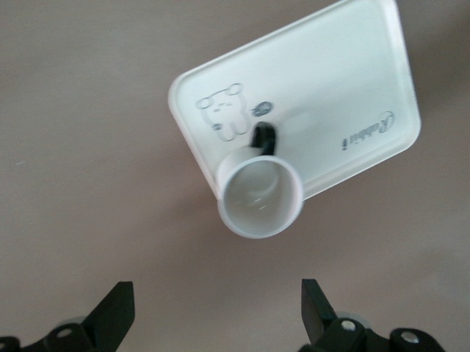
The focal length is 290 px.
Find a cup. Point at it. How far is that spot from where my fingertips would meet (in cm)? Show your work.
Where the fingertips would meet: pixel (219, 286), depth ≈ 16.4 cm
Cup: pixel (260, 199), depth ≈ 39.6 cm
Ahead = object depth − fingertip depth = 39.6 − 16.4 = 23.2 cm
Right of the fingertips ≈ 4.2 cm
Down from the fingertips ≈ -3.4 cm
Straight-line distance = √(ahead² + right² + down²) = √(23.2² + 4.2² + (-3.4)²) = 23.8 cm
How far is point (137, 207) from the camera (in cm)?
38.0
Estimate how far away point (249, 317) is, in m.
0.461
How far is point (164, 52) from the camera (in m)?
0.335
